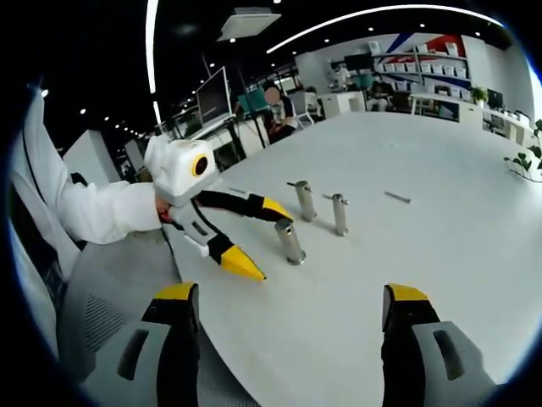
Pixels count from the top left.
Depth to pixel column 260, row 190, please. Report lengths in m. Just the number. 0.424
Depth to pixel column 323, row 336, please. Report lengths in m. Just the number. 0.140
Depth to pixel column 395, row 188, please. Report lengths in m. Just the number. 0.281
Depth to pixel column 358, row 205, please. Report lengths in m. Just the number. 0.279
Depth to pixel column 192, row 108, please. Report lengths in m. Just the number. 3.941
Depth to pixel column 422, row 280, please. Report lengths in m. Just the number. 0.143
